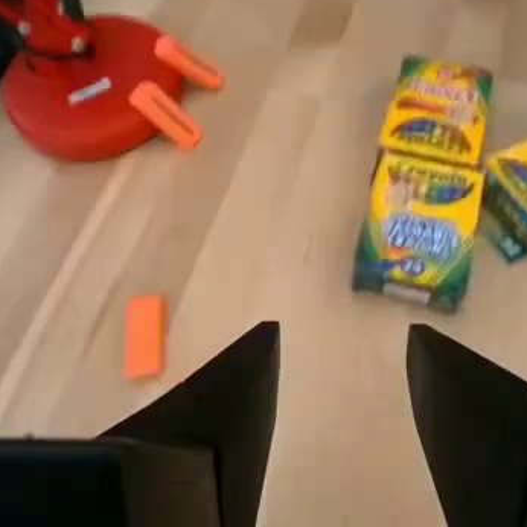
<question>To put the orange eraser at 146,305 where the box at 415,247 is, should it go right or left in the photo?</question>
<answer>Right</answer>
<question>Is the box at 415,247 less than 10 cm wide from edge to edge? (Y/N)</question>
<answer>Y</answer>
